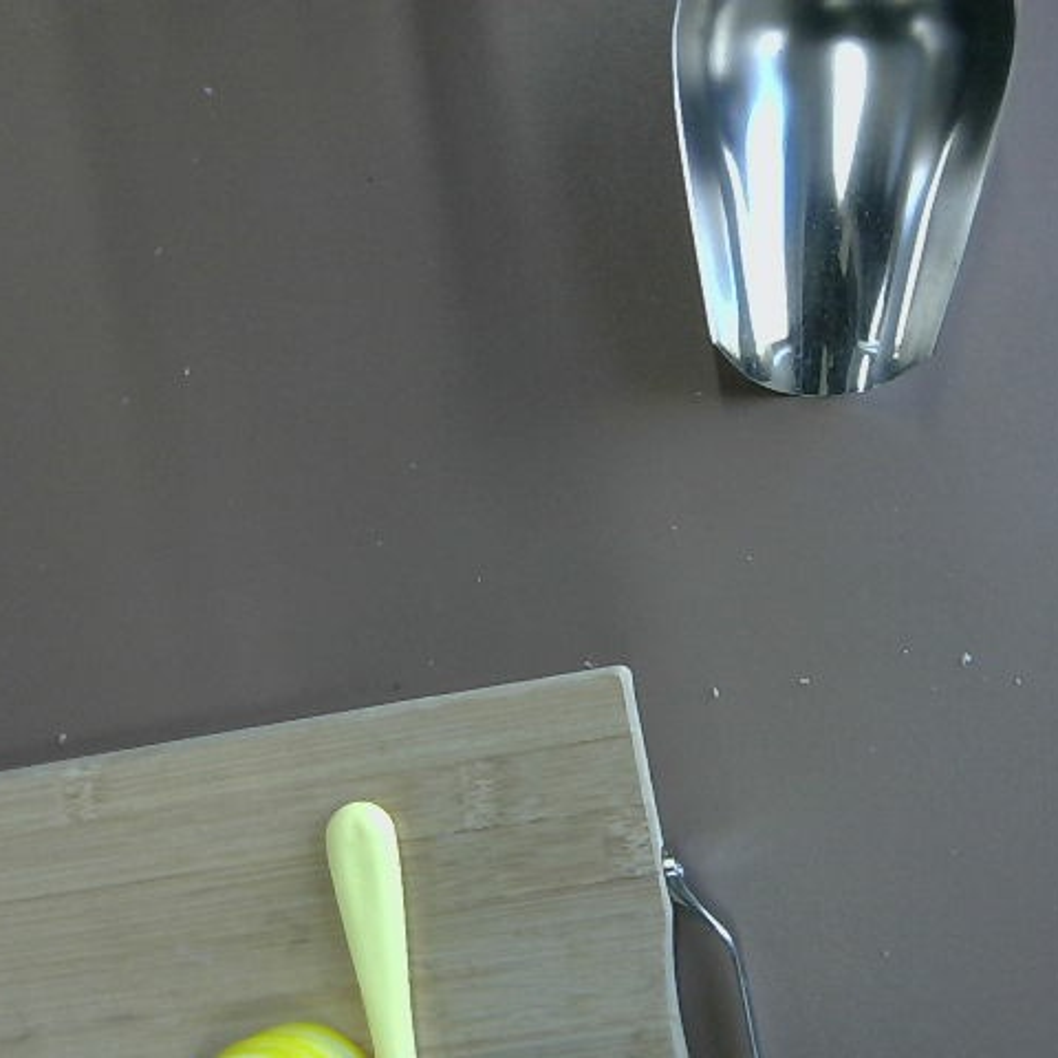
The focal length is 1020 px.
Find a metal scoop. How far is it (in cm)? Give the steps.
Location: (836, 179)
Edge pixels: (686, 198), (979, 198)
Size in the image = 979 - 686 = 293 px
Actual size ≈ 8.8 cm
Depth = focal length · actual size / size in the image = 1020 · 8.8 / 293 = 30.6 cm
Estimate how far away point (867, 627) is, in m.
0.329
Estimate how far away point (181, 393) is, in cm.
34.9
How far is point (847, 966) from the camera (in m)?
0.330
